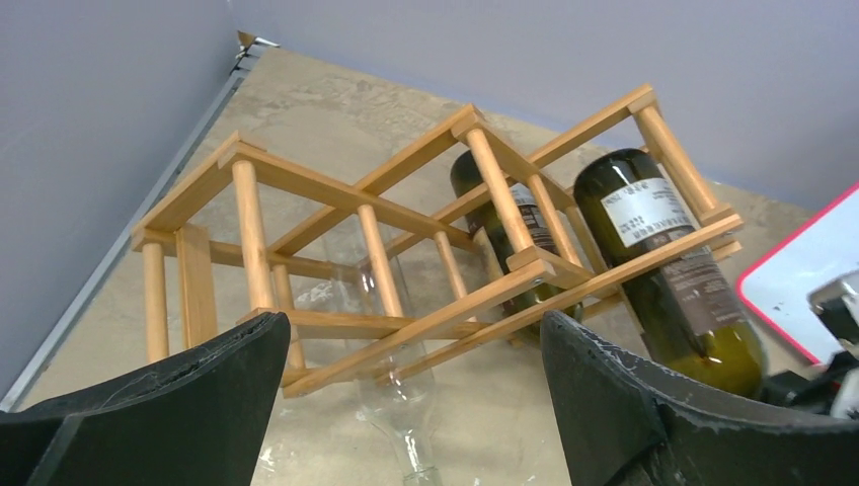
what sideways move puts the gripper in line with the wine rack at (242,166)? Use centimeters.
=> Left 10.4 cm.
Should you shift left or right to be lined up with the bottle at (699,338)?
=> Right.
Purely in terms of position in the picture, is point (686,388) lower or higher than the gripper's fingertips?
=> Lower.
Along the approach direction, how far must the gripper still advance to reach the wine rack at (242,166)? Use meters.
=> Around 0.122 m.
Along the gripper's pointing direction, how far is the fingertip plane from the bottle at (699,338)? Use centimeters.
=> Around 7.6 cm.
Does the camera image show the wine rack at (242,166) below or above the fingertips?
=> Above.
